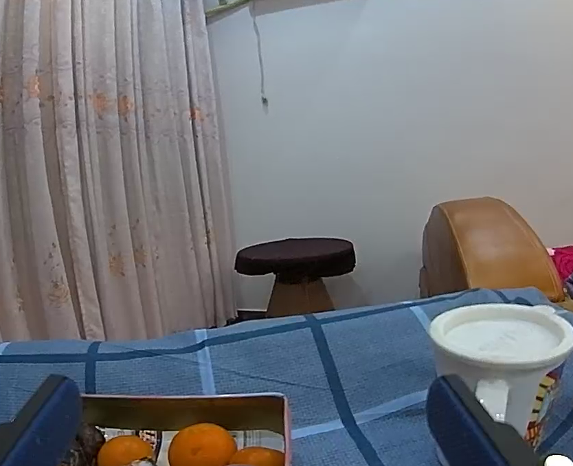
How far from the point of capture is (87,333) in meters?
1.46

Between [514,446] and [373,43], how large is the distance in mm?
2556

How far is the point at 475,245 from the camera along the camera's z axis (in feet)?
3.84

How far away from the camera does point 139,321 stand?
1.78m

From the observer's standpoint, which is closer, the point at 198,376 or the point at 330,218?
the point at 198,376

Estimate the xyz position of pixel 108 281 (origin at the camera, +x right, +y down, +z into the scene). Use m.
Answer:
(-0.722, 0.193, 1.601)

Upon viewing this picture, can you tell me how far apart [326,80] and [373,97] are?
0.30 meters

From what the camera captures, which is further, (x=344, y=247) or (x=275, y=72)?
(x=275, y=72)

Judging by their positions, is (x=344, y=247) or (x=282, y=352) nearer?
(x=282, y=352)

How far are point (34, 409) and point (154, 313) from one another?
1943 millimetres

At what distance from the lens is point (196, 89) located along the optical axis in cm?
231.6

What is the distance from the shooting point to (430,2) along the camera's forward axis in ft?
7.00

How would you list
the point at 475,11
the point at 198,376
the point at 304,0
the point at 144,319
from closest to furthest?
the point at 198,376 → the point at 144,319 → the point at 475,11 → the point at 304,0

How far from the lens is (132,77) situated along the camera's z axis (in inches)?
70.56

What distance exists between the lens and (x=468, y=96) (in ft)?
7.17

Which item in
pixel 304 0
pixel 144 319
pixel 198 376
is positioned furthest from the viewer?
pixel 304 0

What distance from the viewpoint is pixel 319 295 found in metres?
2.16

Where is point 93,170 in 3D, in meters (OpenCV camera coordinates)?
(-0.761, -0.259, 1.537)

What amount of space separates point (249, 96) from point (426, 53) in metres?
1.12

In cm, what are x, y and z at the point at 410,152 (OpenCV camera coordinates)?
(72.5, -46.9, 235.4)

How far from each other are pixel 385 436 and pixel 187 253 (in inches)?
79.22

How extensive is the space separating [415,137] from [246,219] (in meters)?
1.17

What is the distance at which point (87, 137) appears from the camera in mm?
1511
